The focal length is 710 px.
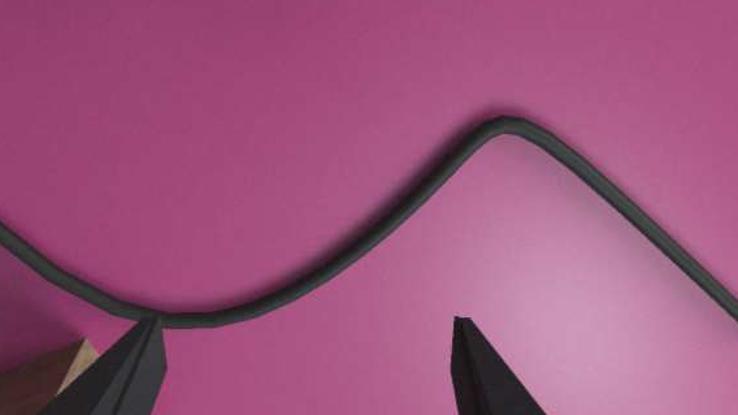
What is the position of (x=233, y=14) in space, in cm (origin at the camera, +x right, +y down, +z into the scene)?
(-4.1, -5.8, 21.3)

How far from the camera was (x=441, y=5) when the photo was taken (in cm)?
21.6

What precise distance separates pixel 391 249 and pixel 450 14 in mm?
83

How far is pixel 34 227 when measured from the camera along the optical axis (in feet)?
0.784

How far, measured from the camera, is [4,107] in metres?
0.221

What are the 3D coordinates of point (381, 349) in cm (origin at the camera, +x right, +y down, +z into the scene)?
(0.5, 5.4, 26.8)

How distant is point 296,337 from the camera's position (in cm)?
26.4

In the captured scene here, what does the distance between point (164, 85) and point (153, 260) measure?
64 millimetres

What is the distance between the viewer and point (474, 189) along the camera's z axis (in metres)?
0.243

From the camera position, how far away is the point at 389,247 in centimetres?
25.0

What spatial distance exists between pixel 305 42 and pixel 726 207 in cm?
15.8

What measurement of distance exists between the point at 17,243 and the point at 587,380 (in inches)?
8.54

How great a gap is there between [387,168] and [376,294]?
0.050 m

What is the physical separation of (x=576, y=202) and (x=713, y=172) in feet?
0.157

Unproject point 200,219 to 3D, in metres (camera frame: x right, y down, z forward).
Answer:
(-0.058, 0.004, 0.241)

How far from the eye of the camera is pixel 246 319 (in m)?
0.253

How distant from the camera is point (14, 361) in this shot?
261mm

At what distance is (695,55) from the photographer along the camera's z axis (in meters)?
0.227
